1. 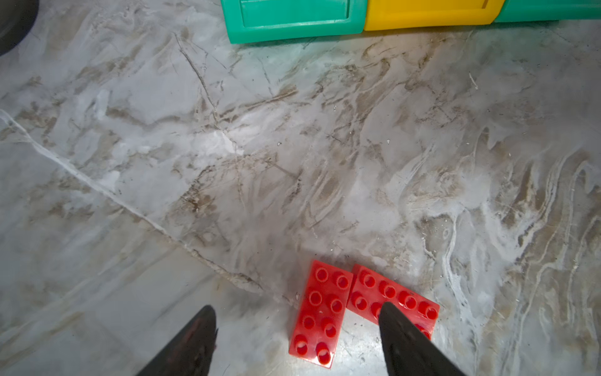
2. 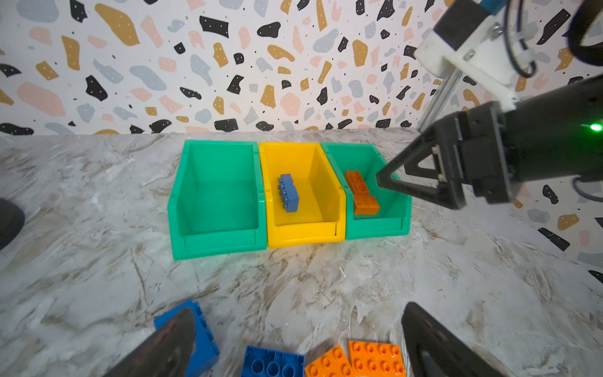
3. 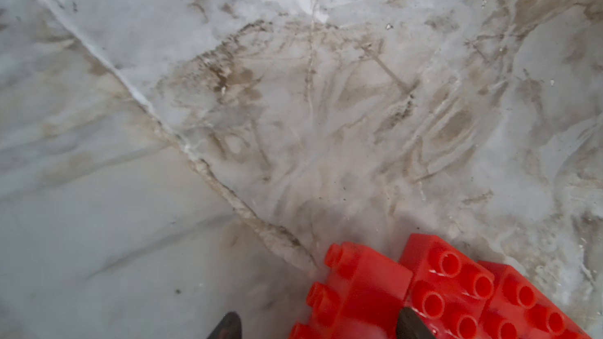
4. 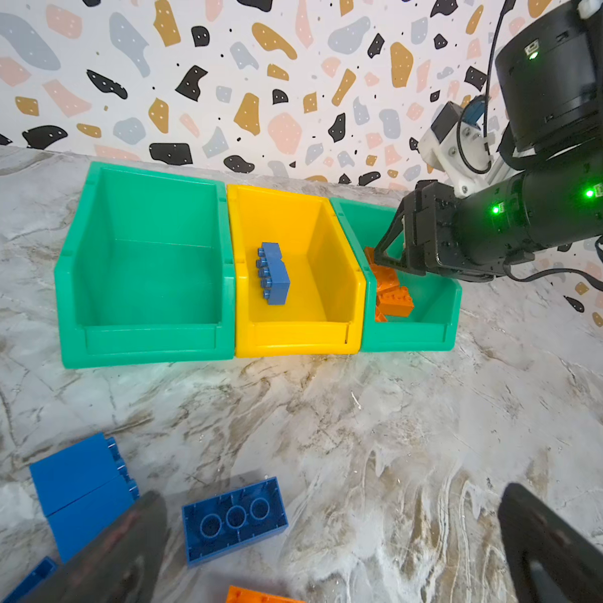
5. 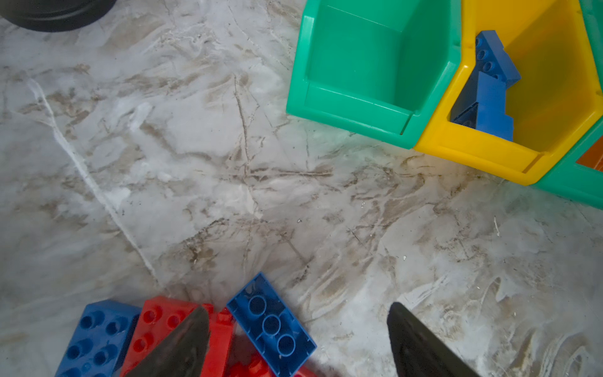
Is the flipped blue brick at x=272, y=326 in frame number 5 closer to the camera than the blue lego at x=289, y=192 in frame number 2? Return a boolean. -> true
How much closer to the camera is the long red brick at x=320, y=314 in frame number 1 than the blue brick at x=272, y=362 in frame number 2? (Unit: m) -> 0.063 metres
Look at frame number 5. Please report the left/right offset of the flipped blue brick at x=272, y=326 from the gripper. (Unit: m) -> left 0.018 metres
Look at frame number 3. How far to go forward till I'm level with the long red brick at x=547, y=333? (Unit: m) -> 0.011 metres
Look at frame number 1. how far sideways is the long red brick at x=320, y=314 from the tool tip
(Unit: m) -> right 0.017 metres
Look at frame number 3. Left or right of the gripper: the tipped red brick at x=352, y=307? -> right
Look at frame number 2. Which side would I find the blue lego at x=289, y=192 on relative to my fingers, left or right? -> left
